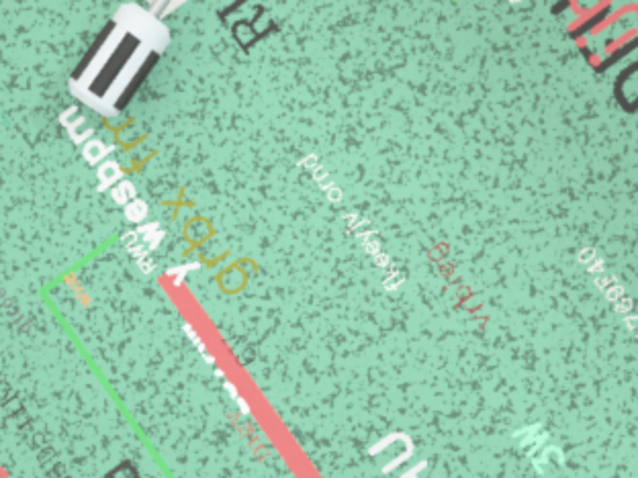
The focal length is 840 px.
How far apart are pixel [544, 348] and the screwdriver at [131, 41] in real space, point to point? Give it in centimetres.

19.0

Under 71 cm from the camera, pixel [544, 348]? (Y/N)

Y

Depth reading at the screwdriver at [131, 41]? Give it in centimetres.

31.8

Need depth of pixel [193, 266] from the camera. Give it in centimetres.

33.1

